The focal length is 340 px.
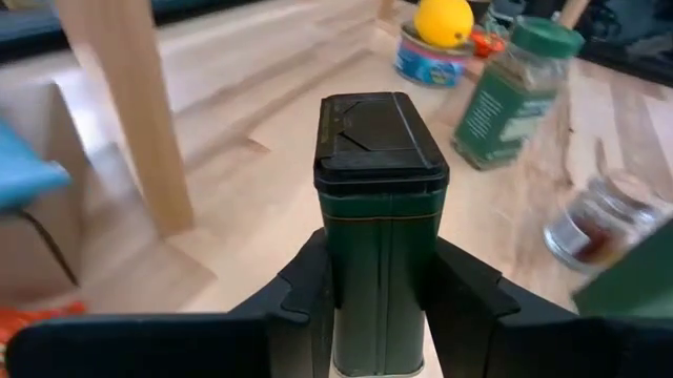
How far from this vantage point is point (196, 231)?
197mm

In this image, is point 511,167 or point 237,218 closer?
point 237,218

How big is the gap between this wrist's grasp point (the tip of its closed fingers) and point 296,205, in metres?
0.12

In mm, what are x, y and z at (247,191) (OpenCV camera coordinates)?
(-62, -1, 229)

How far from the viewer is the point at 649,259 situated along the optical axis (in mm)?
152

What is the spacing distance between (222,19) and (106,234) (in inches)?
14.92

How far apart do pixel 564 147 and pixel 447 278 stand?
14.13 inches

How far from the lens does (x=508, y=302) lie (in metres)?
0.06

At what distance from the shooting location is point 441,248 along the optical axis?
9.0 cm

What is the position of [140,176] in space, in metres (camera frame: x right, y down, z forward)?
(-0.089, -0.007, 0.151)

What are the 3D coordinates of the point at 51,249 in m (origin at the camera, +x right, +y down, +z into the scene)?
(-0.124, 0.024, 0.144)

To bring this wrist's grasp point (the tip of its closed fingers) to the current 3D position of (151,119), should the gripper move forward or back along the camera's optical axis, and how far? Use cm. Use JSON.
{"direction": "forward", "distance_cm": 2.9}

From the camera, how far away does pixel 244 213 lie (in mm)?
213

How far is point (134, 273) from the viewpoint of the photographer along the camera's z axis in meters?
0.17

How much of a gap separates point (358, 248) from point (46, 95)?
0.20 meters

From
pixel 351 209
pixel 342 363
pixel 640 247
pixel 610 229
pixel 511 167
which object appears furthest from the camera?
pixel 511 167

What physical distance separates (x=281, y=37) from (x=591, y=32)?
21.59 inches

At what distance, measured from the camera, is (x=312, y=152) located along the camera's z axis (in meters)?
0.27

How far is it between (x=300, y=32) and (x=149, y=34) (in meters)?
0.39

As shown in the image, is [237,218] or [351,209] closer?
[351,209]

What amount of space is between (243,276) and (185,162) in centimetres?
10.5

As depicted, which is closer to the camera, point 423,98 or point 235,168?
point 235,168

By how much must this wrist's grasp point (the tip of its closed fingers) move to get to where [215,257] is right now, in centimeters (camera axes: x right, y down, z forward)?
(-7.8, 1.7, 7.7)

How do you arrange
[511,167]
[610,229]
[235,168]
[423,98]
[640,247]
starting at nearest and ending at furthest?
[640,247] < [610,229] < [235,168] < [511,167] < [423,98]

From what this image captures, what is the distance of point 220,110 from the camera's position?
295 mm

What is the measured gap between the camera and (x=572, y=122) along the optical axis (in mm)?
411

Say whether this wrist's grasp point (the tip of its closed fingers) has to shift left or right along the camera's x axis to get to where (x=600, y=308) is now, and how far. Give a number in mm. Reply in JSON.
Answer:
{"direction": "right", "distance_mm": 125}
